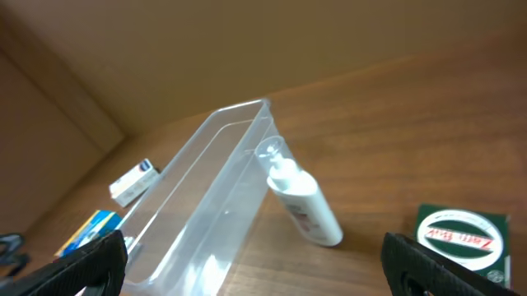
How far to the side of the end effector does the green Zam-Buk box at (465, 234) lie?
Options: 6.7 inches right | 6.7 inches left
=> 6.7 inches right
Distance, please: fingertips to the container at (187, 228).
Options: 71.9 inches | 34.5 inches | 8.0 inches | 16.6 inches
=> 8.0 inches
From the tips of the fingers, how far is it to the bottle?
Options: 4.2 inches | 6.2 inches
=> 6.2 inches
